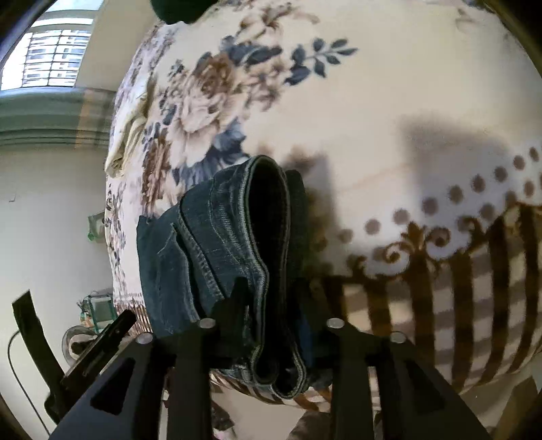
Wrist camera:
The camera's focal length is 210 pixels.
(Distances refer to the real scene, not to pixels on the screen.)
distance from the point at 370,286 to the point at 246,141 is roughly 5.8 inches
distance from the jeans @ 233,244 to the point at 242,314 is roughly 1.6 inches
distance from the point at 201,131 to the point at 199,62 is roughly 6.3 inches
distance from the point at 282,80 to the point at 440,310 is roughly 7.9 inches
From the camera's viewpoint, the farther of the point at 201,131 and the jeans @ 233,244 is the point at 201,131.
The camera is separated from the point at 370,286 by 4.3 inches.
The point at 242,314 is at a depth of 3.4 inches.
